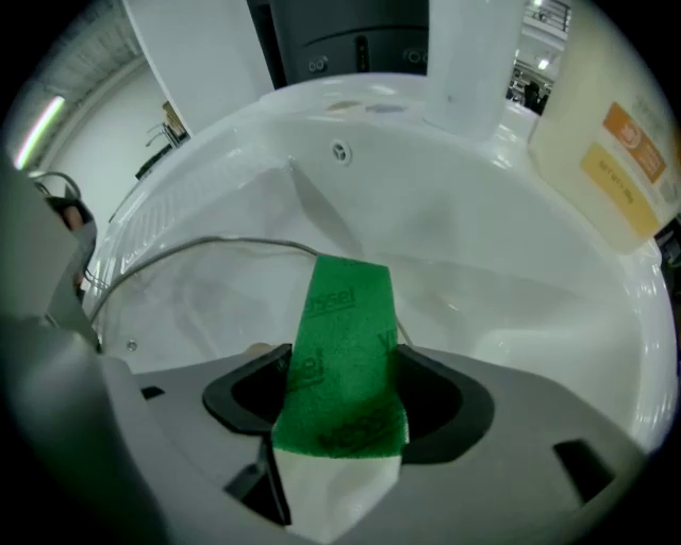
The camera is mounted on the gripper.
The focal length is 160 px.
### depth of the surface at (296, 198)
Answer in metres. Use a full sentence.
The distance from the camera to the surface at (296, 198) is 0.226 metres.

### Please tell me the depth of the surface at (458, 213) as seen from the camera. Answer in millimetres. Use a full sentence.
The surface at (458, 213) sits 97 millimetres from the camera.

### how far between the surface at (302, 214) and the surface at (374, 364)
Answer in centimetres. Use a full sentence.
The surface at (302, 214) and the surface at (374, 364) sit about 21.9 centimetres from each other.

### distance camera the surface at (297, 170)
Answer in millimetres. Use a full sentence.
The distance between the lens and the surface at (297, 170) is 198 millimetres.

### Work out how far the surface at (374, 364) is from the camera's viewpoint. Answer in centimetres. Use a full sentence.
Seen from the camera, the surface at (374, 364) lies at a depth of 8.5 centimetres.

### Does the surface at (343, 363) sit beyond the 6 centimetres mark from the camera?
Yes.

